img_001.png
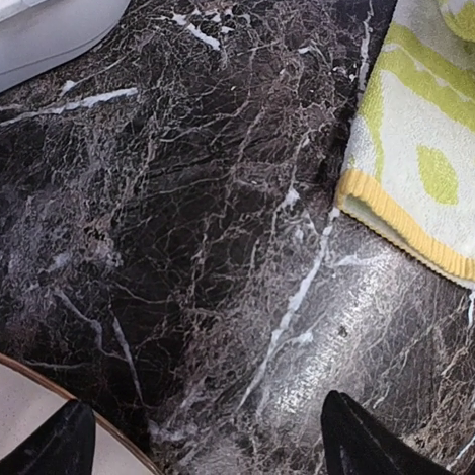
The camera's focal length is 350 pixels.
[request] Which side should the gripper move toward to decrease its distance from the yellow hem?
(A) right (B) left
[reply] A
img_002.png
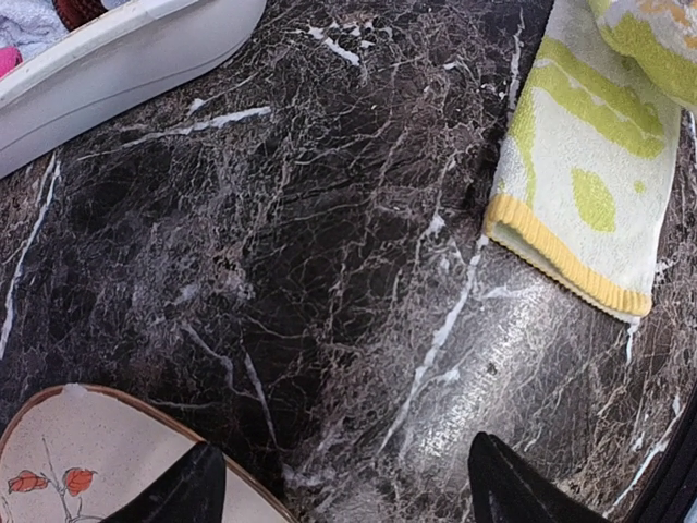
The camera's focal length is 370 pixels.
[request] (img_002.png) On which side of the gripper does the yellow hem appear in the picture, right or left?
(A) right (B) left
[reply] A
